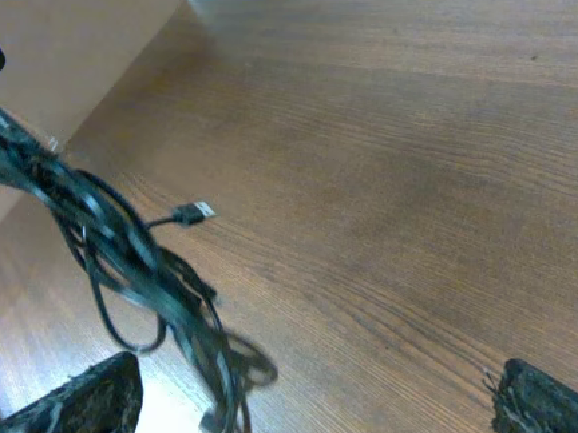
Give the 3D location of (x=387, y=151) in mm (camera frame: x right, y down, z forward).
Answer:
(100, -66, 433)

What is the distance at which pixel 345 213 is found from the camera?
0.42 metres

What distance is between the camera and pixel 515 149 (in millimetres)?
357

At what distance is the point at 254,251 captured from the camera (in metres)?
0.46

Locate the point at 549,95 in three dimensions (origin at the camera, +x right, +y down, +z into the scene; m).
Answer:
(0.230, -0.107, 0.365)

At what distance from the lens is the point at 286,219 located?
46.1 centimetres

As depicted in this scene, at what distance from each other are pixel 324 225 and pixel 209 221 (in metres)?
0.16

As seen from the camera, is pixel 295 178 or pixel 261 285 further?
pixel 295 178

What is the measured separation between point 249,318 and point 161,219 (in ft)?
0.75

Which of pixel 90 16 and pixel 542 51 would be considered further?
pixel 90 16

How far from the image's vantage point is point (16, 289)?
0.69 m

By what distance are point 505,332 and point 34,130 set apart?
2.864 feet

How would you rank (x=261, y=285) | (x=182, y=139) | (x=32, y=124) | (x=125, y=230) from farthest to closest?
1. (x=32, y=124)
2. (x=182, y=139)
3. (x=261, y=285)
4. (x=125, y=230)

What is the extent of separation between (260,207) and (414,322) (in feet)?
0.75

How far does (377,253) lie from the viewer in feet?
1.24

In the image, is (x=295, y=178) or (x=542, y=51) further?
(x=295, y=178)

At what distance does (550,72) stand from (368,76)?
0.652 feet

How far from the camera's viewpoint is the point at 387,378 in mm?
319

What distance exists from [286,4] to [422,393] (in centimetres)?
63.5

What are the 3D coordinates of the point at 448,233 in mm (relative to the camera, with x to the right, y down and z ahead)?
(133, 14, 352)

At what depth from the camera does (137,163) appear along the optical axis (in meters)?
0.70

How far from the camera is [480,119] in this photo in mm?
391

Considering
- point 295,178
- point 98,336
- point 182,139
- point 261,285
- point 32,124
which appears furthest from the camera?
point 32,124
